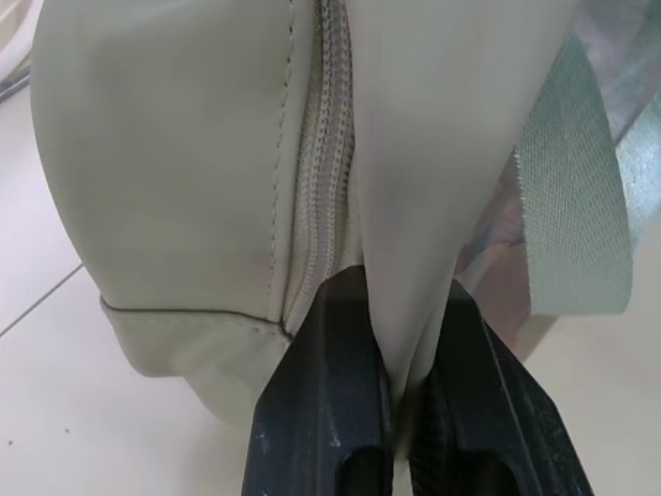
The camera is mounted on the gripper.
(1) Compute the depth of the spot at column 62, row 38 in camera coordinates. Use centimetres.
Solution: 9.5 cm.
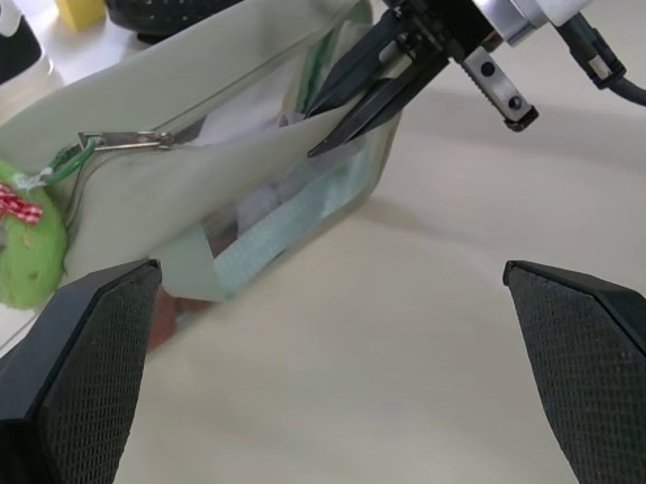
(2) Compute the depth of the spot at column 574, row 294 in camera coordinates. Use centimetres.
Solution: 8.2 cm.
